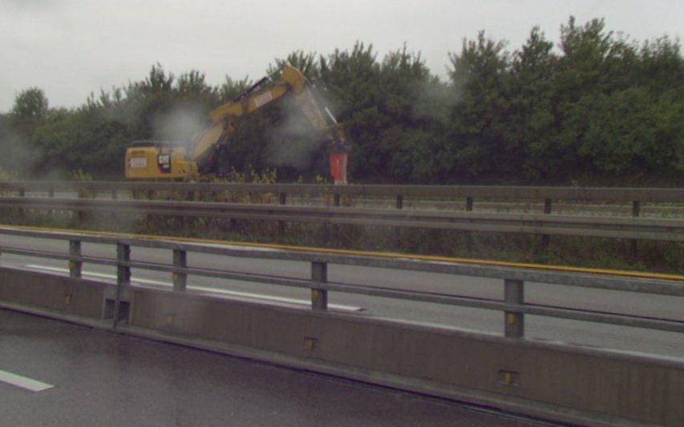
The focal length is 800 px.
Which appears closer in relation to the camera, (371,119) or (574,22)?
(574,22)

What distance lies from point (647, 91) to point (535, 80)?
4894mm

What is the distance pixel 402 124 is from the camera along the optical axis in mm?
44380

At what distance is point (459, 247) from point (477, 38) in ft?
96.0

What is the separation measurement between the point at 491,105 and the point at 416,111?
4.83m

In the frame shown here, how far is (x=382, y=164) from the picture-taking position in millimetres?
43708

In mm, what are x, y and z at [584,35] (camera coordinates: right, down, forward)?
(11314, -8151, 38317)

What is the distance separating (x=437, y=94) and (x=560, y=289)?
33.3 meters

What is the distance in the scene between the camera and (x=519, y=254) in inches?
509

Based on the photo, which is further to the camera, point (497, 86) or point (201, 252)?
point (497, 86)

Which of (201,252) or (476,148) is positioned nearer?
(201,252)

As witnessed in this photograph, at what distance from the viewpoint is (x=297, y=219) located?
1536 cm

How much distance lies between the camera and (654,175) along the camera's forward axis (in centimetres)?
3620

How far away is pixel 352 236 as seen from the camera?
49.3 feet

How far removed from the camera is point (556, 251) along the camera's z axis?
1273 cm

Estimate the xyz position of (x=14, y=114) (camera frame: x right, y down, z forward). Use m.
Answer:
(-28.01, -8.23, 65.78)

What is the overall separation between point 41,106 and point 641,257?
207ft

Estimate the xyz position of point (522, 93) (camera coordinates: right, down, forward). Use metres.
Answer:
(8.47, -5.55, 38.53)

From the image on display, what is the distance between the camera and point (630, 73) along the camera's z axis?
37.1 metres

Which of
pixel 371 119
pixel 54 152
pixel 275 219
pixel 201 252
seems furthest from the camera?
pixel 54 152

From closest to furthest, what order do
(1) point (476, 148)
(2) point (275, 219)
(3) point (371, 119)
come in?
(2) point (275, 219)
(1) point (476, 148)
(3) point (371, 119)

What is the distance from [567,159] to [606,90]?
3.50 m

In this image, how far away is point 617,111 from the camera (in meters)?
36.0
